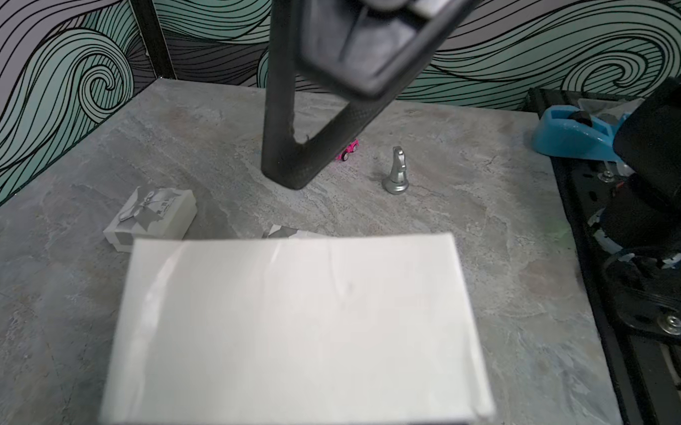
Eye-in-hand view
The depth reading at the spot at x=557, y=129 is 467 mm.
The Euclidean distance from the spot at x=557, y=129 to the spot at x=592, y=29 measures 196 mm.
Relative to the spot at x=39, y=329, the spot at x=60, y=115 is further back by 215 mm.
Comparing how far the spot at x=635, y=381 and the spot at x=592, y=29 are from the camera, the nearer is the spot at x=635, y=381.
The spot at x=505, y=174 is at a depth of 462 mm.
